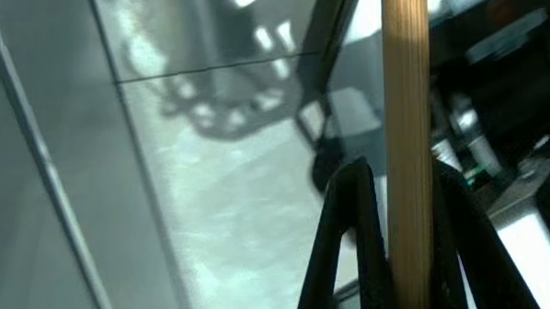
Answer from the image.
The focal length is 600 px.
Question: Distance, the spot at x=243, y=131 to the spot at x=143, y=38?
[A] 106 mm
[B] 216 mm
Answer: B

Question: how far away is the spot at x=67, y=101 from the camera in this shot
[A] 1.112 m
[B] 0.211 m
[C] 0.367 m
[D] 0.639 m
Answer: D

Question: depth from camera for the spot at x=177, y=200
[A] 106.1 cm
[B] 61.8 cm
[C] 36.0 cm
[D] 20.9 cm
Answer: A

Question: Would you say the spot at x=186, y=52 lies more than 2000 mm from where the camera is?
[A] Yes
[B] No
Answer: B

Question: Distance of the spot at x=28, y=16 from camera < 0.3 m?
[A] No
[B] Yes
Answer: A

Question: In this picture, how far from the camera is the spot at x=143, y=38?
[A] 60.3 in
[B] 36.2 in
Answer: B

